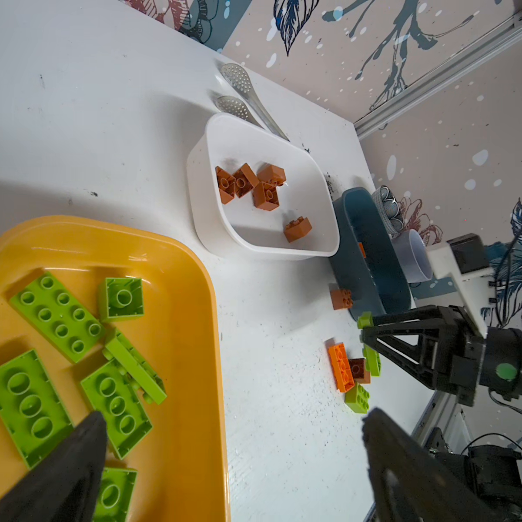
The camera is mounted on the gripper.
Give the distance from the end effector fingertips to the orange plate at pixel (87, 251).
19.2 centimetres away.

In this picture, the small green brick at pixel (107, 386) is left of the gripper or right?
It's left for the small green brick at pixel (107, 386).

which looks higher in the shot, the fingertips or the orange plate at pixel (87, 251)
In the shot, the orange plate at pixel (87, 251) appears higher than the fingertips.

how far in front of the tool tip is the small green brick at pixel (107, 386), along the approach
Approx. 10.4 centimetres.

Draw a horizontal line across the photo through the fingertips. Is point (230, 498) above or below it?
In the photo, point (230, 498) is below the fingertips.

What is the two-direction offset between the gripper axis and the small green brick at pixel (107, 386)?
Aligning the claw with the small green brick at pixel (107, 386) in gripper coordinates takes 9.8 centimetres to the left and 10.3 centimetres down.

